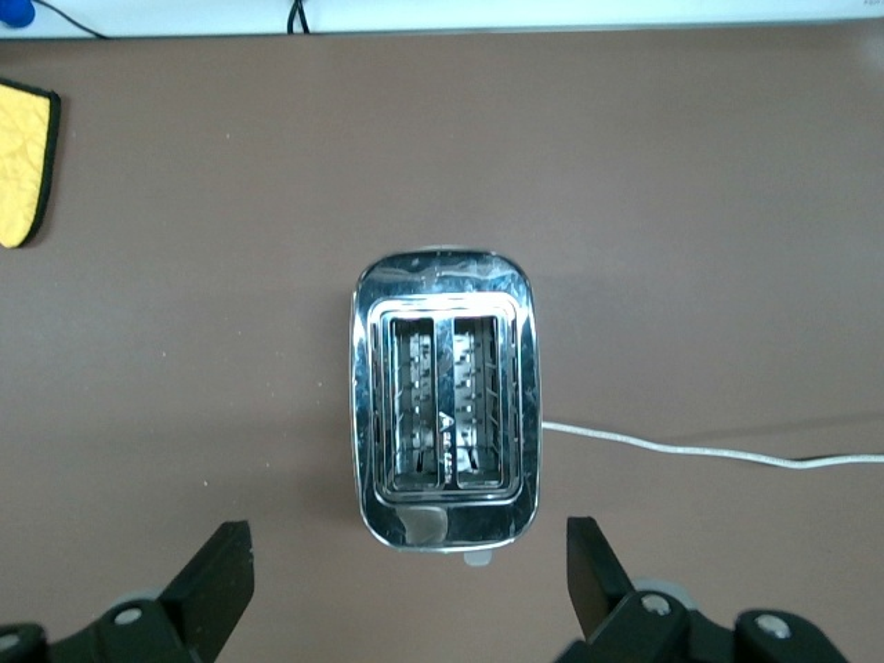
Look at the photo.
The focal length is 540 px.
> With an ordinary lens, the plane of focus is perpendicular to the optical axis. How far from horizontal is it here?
1°.
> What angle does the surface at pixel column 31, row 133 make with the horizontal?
1°.
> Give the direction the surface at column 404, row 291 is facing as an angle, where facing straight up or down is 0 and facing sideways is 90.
2°.
